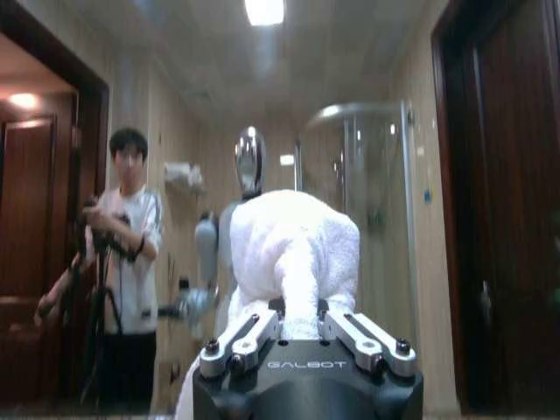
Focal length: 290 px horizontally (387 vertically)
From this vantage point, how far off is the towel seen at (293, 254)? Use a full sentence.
The estimated depth of the towel seen at (293, 254) from the camera is 0.20 m.

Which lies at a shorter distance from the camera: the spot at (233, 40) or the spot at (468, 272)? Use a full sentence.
Looking at the spot at (233, 40) and the spot at (468, 272), what sits nearer the lens is the spot at (468, 272).

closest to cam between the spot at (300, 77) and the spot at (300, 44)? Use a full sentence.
Between the spot at (300, 77) and the spot at (300, 44), the lens is nearest to the spot at (300, 44).

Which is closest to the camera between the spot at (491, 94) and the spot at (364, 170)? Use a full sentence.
When the spot at (491, 94) and the spot at (364, 170) are compared by distance to the camera, the closer is the spot at (491, 94).

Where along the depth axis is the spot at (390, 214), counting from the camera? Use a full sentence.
From the lens, the spot at (390, 214) is about 2.32 m away.

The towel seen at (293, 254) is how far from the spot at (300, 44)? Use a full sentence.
Between the spot at (300, 44) and the towel seen at (293, 254), the distance is 2.17 m.

